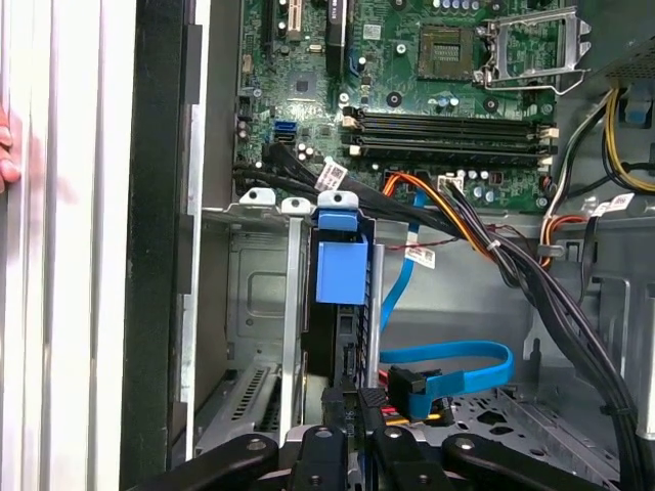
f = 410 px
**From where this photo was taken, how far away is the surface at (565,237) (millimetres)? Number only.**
282

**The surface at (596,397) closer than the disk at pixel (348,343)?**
no

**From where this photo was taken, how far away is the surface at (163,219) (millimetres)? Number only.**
157

